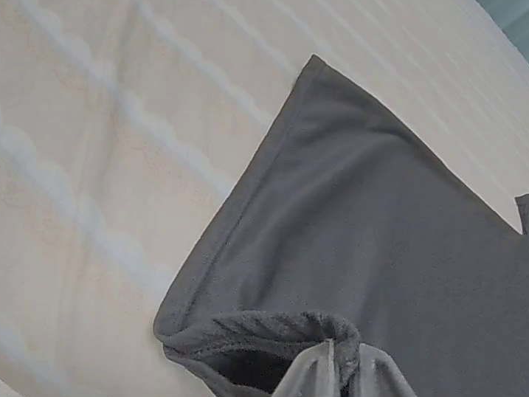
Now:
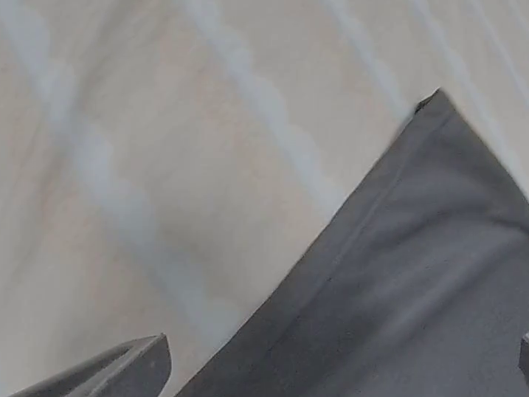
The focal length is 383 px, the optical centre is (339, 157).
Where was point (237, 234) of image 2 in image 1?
[218, 139]
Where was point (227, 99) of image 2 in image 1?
[193, 73]
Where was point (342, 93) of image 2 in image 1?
[255, 66]
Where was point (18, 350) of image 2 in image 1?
[110, 209]
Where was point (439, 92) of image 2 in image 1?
[313, 57]
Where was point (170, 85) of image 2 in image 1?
[161, 68]
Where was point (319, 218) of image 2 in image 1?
[260, 130]
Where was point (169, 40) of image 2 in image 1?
[154, 46]
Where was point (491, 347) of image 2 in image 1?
[398, 206]
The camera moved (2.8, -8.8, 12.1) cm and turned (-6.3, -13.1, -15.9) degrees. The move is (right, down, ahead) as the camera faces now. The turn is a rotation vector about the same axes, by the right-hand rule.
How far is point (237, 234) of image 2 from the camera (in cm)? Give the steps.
Same point in image 1: (218, 139)
Lens distortion: small
Corrected for the turn = (218, 139) rotated by (6.3, 13.1, 15.9) degrees = (322, 79)
Shift in y = 79 - 234 = -155 px
Pixels from centre = 79 - 157 = -78 px
Depth = (focal length * move down - pixels from centre * move ahead) / shift = (383 * (-8.8) - (-78) * 12.1) / (-155) = (-3370.4 - (-943.8)) / (-155) = -2426.6 / (-155) = 15.7 cm
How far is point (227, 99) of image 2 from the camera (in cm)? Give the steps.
Same point in image 1: (193, 73)
Lens distortion: too large to triangulate
Depth: about 16.4 cm
